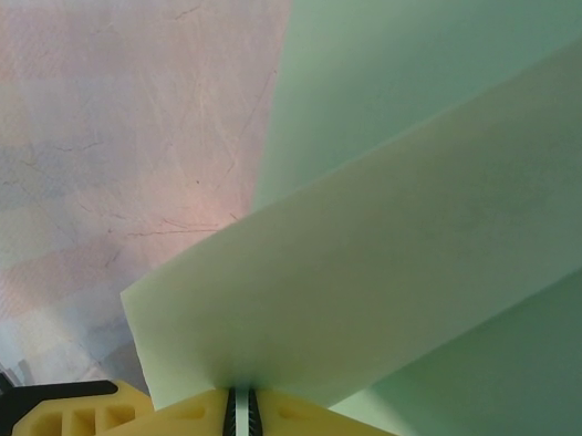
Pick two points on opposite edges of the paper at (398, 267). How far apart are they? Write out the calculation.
Real size ≈ 3.5 cm
Edges: (345, 166), (439, 344)
Apparent size = sqrt((439 - 345)^2 + (344 - 166)^2) = 201 px
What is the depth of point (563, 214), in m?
0.06
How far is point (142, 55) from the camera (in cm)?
11.7
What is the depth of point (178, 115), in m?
0.11
